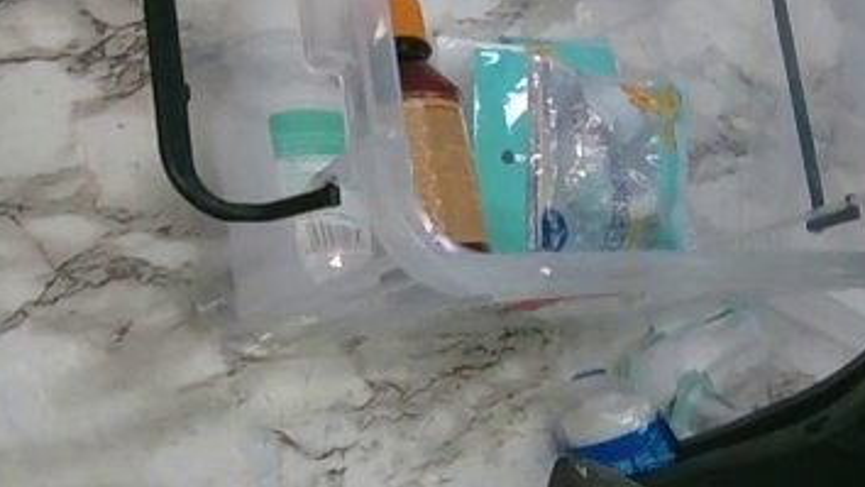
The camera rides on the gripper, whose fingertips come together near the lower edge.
Ignoring left-right and up-down, how far ahead of the fingers along the gripper's pointing direction is the teal packet at (504, 67)? (Unit: m) About 0.211m.
How far off are the gripper fingertips from the brown bottle at (433, 106)? (Unit: m) 0.192m, roughly.
distance left right from fingers to the teal packet at (504, 67)? (Unit: m) For the teal packet at (504, 67): 0.075m to the right.
